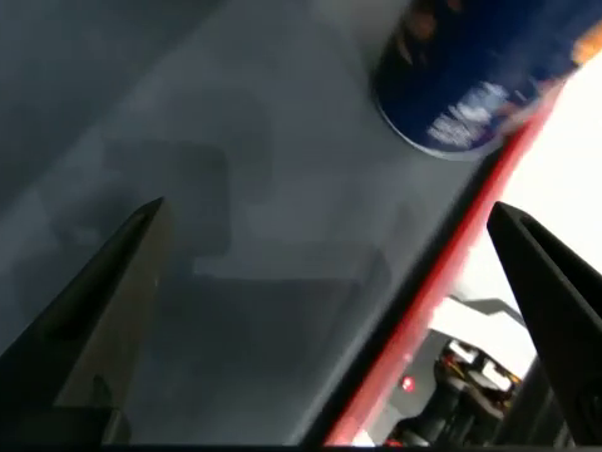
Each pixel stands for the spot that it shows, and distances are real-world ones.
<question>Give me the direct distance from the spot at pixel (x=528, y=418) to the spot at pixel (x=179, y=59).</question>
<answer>41.3 centimetres</answer>
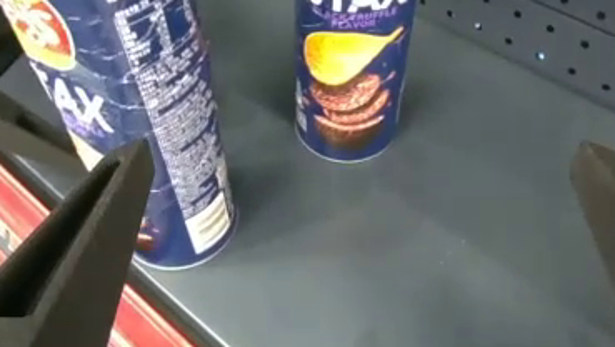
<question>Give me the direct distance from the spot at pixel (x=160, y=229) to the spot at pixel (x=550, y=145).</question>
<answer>24.9 centimetres</answer>
